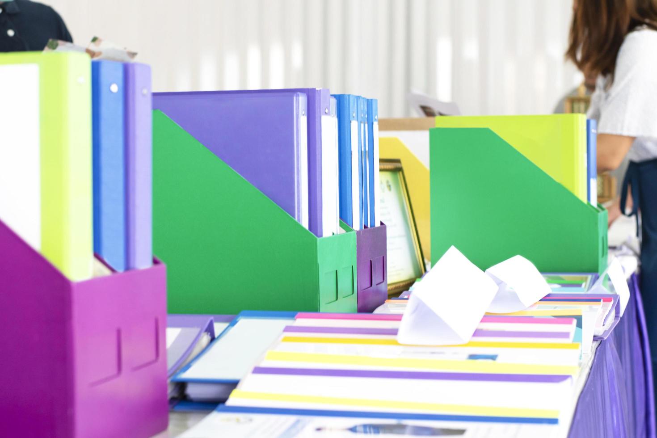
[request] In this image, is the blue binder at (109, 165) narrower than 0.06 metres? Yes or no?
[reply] Yes
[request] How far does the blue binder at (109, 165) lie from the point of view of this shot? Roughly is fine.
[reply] 1.2 metres
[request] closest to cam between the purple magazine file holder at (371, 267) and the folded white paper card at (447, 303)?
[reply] The folded white paper card
